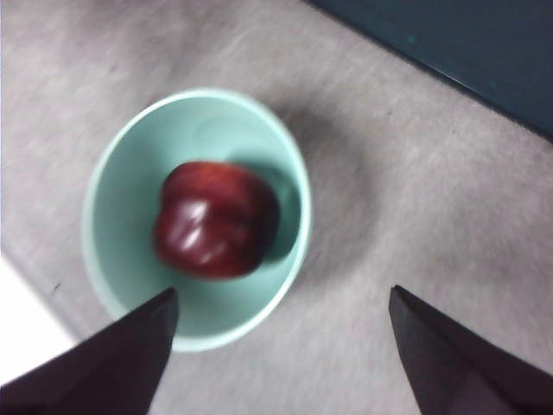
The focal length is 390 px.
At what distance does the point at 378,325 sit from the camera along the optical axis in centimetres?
20.6

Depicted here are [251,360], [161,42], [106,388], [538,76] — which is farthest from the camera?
[161,42]

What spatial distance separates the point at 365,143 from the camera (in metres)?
0.219

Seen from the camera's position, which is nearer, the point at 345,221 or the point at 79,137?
the point at 345,221

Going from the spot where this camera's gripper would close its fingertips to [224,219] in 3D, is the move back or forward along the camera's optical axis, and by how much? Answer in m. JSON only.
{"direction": "forward", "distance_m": 0.062}

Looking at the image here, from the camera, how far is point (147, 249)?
0.219m

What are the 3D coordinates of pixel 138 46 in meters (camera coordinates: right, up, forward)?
(-0.102, 0.113, 0.276)

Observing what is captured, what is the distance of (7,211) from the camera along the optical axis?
29.7 cm

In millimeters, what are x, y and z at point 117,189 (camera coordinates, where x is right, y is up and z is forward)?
(-86, 9, 202)

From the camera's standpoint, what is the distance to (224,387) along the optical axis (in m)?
0.229

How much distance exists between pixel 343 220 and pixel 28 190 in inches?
9.37

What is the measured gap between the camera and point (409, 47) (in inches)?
8.35

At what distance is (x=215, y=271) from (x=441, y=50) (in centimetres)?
16.5

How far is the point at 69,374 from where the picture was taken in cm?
7.5

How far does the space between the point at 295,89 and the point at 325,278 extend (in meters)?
0.114

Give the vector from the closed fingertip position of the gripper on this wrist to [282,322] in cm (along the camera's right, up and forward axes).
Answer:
(-0.1, -3.6, 9.9)

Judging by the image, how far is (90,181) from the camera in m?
0.276

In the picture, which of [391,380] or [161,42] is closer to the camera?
[391,380]

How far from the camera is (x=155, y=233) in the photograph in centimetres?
19.7

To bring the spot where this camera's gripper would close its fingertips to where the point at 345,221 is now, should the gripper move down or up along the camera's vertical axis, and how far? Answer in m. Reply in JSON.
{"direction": "up", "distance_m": 0.021}

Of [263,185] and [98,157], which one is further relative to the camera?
[98,157]

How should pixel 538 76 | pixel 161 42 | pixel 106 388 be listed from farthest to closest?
pixel 161 42, pixel 538 76, pixel 106 388

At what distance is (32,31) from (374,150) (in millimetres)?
290

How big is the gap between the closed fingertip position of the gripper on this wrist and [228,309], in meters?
0.084

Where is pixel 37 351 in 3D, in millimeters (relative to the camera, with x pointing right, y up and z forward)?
(-170, -101, 270)

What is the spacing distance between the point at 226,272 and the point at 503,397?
139 millimetres

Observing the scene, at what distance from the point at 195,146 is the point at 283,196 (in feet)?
0.184
